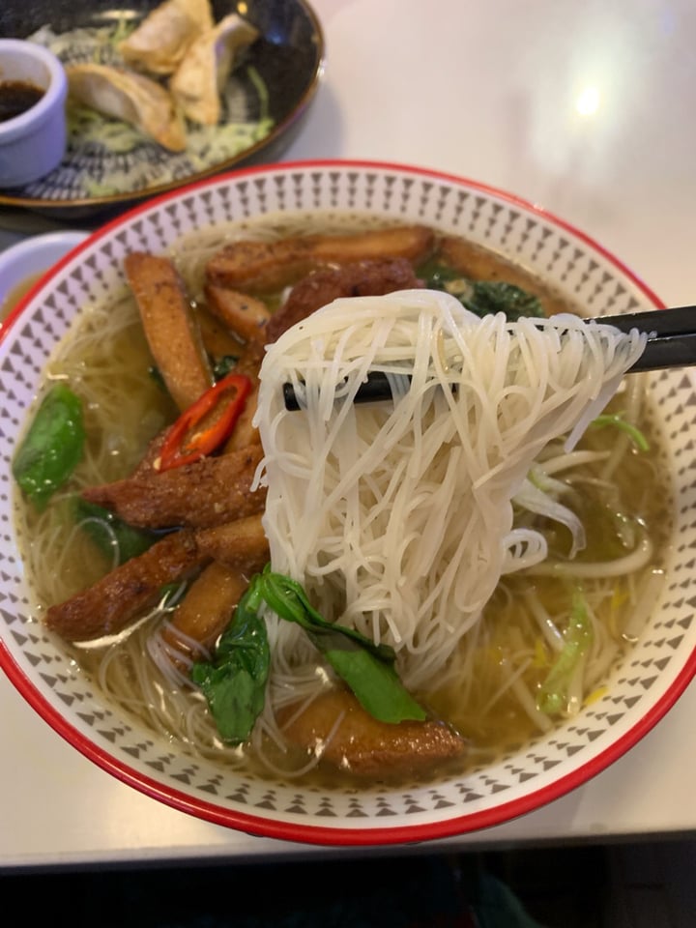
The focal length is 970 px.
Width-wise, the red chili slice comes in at 1.4 centimetres.
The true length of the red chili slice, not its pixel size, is 3.7 centimetres.
